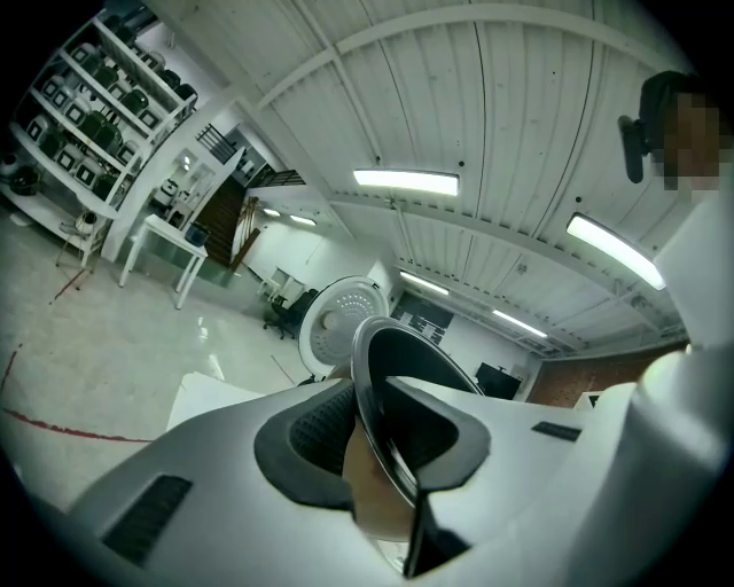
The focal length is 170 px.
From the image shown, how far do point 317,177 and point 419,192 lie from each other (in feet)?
6.245

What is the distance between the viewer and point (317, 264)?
13.841 ft

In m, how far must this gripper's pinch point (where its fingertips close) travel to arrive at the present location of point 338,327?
0.302

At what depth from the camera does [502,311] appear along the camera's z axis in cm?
297.5

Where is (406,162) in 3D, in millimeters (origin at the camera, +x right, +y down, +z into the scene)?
(445, -1545, 1725)

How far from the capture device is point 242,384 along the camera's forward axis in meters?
1.281

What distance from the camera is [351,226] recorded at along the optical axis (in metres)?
3.972

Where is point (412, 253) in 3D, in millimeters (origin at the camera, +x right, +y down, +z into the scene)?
(977, -883, 3761)

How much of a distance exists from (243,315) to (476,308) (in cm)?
505.0

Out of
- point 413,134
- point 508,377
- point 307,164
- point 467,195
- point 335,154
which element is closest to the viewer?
point 413,134

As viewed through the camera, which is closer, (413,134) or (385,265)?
(413,134)

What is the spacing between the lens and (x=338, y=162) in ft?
7.426

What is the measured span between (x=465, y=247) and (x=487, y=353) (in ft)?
10.664

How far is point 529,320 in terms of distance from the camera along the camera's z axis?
2823 mm

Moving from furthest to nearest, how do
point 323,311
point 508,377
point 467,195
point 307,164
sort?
1. point 508,377
2. point 307,164
3. point 467,195
4. point 323,311

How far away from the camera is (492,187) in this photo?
1.393 metres

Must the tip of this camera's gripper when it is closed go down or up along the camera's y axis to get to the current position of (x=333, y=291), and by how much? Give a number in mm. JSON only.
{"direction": "up", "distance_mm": 56}

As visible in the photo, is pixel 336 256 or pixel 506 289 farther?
pixel 336 256

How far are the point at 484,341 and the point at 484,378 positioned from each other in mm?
1017

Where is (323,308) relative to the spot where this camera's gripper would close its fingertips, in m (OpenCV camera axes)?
(-0.102, -0.020, 0.246)

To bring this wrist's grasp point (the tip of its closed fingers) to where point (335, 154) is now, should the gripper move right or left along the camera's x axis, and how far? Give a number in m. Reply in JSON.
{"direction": "left", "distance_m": 0.500}

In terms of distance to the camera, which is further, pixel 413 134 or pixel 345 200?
pixel 345 200

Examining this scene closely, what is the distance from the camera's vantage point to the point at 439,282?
3.826 meters

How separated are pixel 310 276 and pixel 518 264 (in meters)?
4.196

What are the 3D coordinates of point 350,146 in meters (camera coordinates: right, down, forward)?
(-0.242, -1.949, 1.873)

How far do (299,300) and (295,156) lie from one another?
2603 millimetres

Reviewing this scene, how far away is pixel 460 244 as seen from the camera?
8.373 feet
